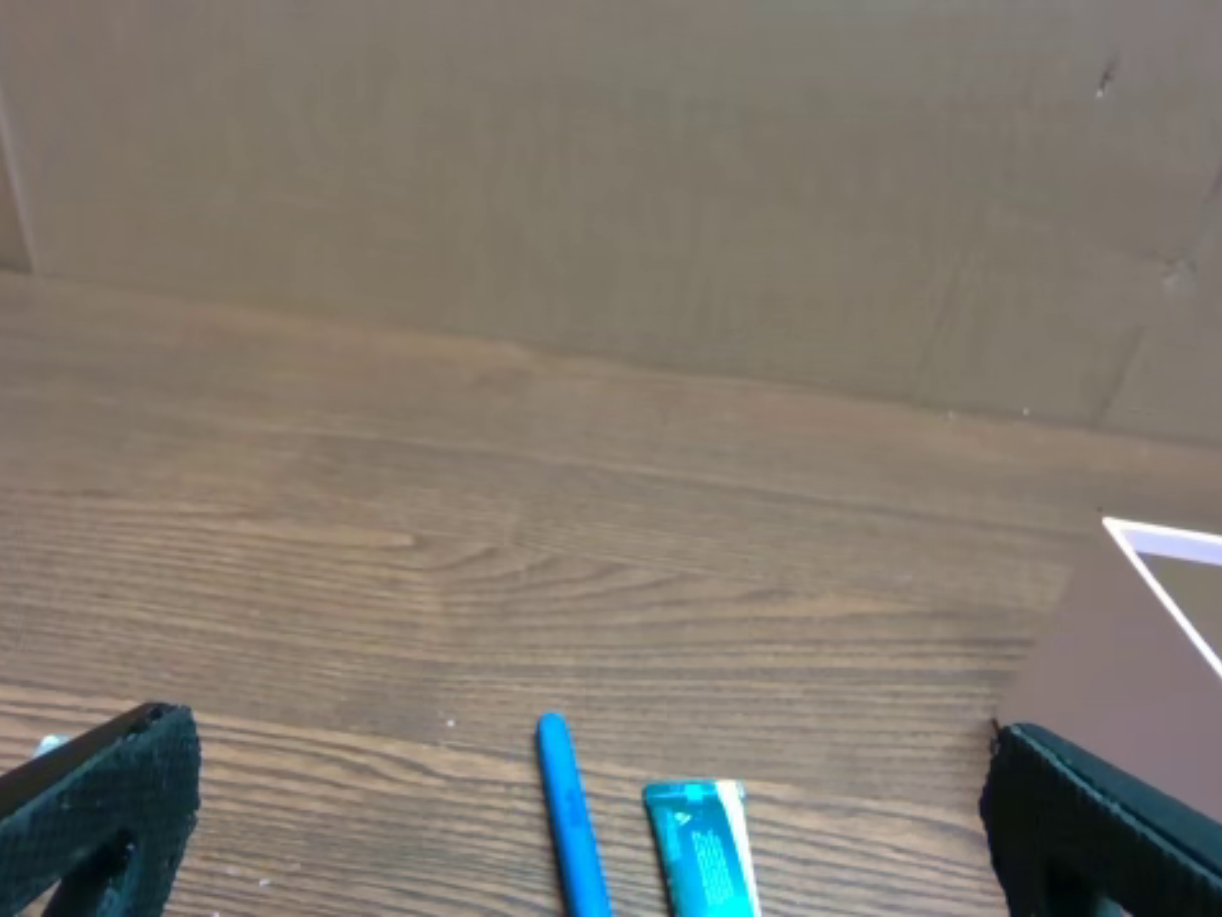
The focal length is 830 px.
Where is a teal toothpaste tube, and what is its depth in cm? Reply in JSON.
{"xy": [696, 811], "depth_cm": 27.6}
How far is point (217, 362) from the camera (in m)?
0.527
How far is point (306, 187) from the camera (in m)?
0.560
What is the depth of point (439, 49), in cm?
51.2
